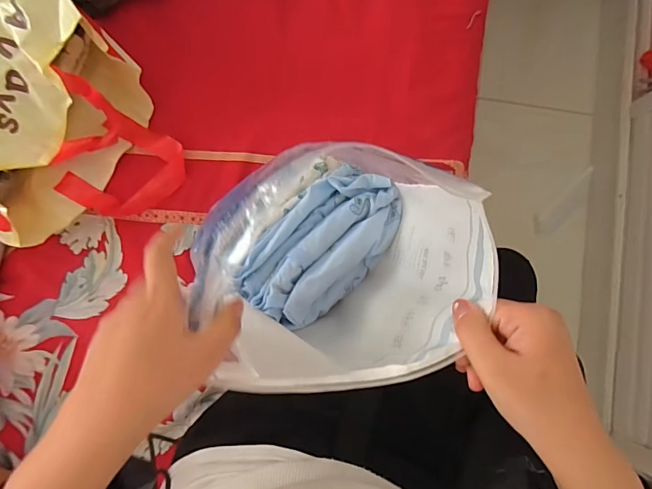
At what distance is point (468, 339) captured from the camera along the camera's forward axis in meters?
0.280

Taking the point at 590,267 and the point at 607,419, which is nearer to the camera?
the point at 607,419

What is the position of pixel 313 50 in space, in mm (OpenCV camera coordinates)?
(-19, -282, 602)

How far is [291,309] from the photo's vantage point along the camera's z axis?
0.415 meters

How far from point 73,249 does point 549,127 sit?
103.9 centimetres

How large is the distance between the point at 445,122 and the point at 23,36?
525 mm

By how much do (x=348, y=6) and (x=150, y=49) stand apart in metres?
0.288

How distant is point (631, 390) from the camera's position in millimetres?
888

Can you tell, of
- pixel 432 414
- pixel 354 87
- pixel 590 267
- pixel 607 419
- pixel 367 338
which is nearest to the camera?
pixel 367 338

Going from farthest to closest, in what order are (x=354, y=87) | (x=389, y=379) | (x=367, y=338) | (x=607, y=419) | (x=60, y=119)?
1. (x=607, y=419)
2. (x=354, y=87)
3. (x=60, y=119)
4. (x=367, y=338)
5. (x=389, y=379)

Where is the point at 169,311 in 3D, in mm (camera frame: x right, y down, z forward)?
(-110, 47, 289)

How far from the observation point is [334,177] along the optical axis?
44.1 centimetres

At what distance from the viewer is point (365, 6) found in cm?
60.1

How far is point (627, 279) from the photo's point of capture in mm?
935

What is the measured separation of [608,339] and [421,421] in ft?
2.446

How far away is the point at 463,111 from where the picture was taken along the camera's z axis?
0.621 metres

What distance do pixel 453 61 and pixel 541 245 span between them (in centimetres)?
67.0

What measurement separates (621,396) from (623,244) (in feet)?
1.122

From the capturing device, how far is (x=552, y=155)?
1.023 metres

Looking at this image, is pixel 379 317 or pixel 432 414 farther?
pixel 432 414

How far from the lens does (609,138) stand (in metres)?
1.038

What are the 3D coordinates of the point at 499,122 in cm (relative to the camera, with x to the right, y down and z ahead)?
(45.8, -32.2, 109.3)

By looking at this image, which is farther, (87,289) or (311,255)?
(87,289)
